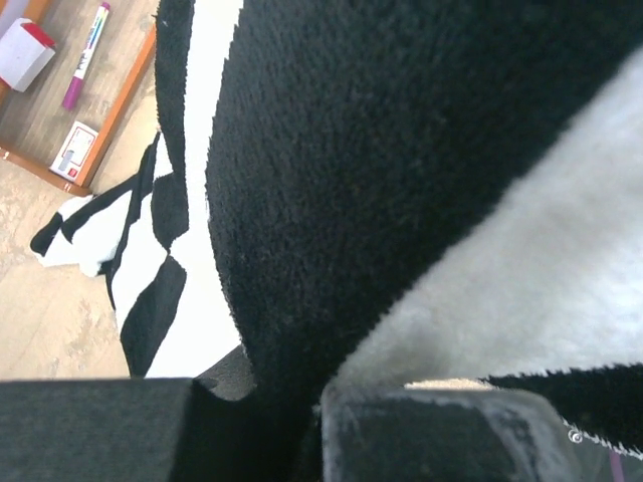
farther item, pixel 75,100 vs pixel 484,440: pixel 75,100
d(pixel 79,191, pixel 75,100): 5 in
measured depth of pixel 42,24: 20 in
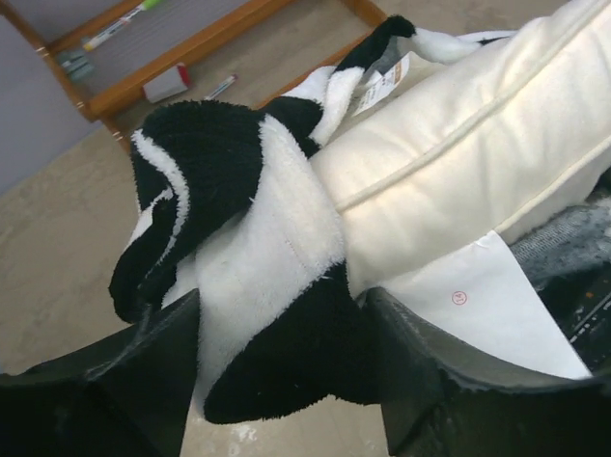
farther item, pixel 424,366 vs pixel 180,47: pixel 180,47
d(pixel 186,169, pixel 424,366): 4 in
measured depth of pixel 500,201: 5 in
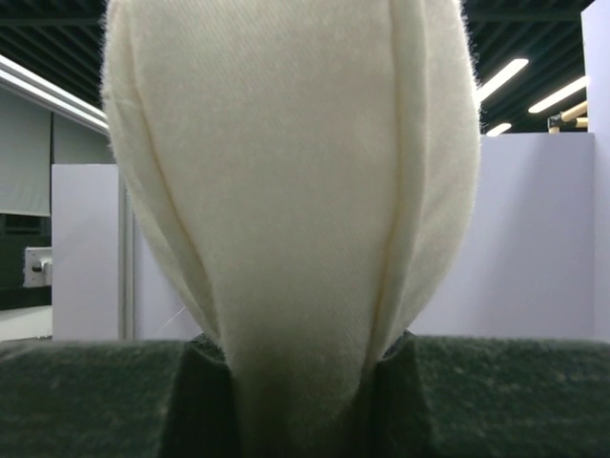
d(pixel 519,277, pixel 171,206): 36 in
measured depth of pixel 517,103: 132 in
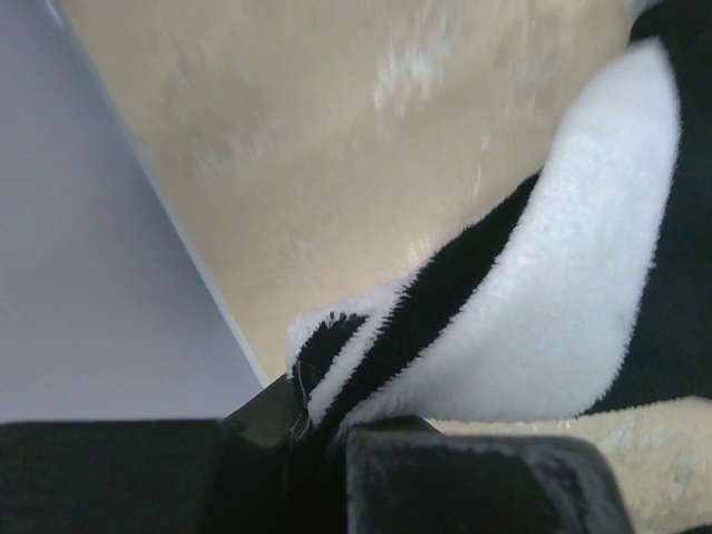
d(pixel 651,515, pixel 158,392): 14 in
measured depth of pixel 651,515: 11 in
